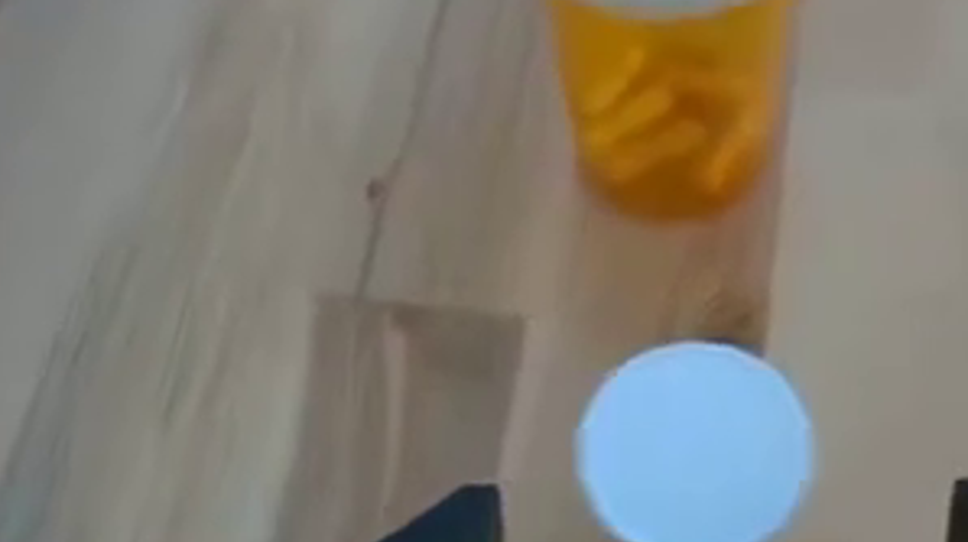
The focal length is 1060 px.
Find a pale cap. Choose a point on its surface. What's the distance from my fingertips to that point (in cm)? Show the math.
Where the fingertips would meet: at (725, 531), depth ≈ 11.0 cm
Pale cap: at (693, 481), depth ≈ 12.0 cm
Forward = object depth − fingertip depth = 12.0 − 11.0 = 1.0 cm
Right of the fingertips ≈ -0.3 cm
Down from the fingertips ≈ -0.4 cm
Total distance = √(forward² + right² + down²) = √(1.0² + (-0.3)² + (-0.4)²) = 1.1 cm
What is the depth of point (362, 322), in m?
0.20
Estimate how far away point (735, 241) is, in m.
0.20
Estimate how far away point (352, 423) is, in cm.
19.1
